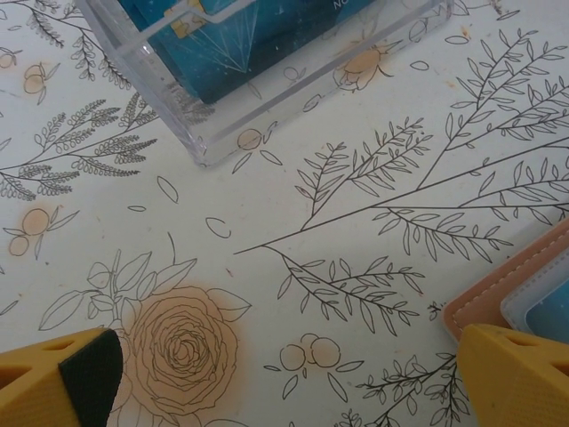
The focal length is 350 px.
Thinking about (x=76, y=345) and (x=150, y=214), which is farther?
(x=150, y=214)

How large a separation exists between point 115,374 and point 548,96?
0.156m

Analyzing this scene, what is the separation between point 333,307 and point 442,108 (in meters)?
0.076

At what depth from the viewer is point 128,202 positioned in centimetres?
13.1

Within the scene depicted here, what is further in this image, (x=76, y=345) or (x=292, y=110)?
(x=292, y=110)

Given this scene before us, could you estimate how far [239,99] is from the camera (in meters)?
0.124

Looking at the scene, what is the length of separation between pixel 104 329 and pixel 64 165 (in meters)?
0.080

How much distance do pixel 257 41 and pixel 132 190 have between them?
0.070m

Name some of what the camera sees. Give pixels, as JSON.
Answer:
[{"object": "clear box", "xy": [222, 116]}]

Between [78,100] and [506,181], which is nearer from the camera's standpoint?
[506,181]

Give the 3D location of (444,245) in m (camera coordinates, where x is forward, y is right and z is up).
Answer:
(0.110, 0.052, -0.010)

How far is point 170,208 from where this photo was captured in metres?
0.128

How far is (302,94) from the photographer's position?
126 millimetres

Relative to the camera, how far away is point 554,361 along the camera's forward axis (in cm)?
6.9

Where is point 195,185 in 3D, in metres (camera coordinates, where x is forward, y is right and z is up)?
(0.128, -0.031, 0.010)

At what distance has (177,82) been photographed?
0.121 m

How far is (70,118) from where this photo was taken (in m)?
0.142

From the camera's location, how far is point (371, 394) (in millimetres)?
106
